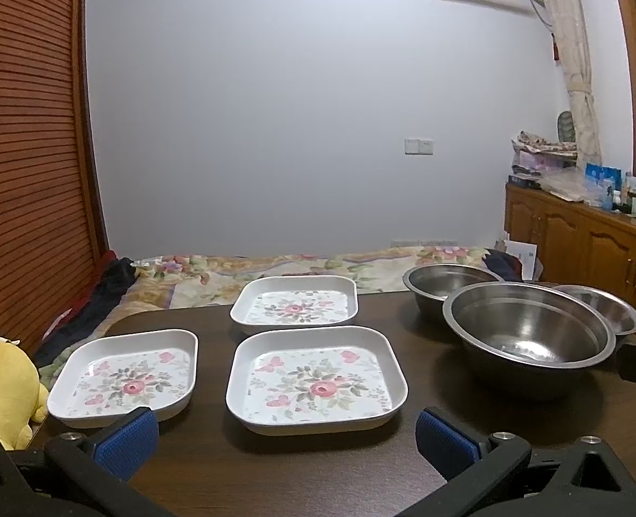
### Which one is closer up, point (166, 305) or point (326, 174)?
point (166, 305)

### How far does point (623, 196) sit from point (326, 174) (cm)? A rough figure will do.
162

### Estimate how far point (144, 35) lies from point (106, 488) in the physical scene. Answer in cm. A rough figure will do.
256

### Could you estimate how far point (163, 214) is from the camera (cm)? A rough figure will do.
228

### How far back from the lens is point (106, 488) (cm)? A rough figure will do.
6

